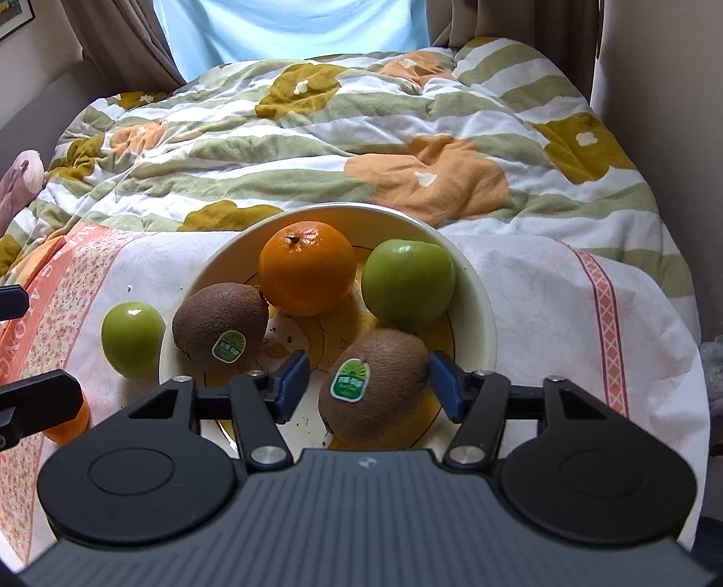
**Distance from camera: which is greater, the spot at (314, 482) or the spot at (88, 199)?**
the spot at (88, 199)

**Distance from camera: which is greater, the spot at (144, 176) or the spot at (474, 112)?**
the spot at (144, 176)

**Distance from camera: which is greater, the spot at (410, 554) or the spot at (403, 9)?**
the spot at (403, 9)

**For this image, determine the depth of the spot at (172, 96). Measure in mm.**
1061 mm

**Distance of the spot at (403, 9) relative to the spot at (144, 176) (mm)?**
1101 mm

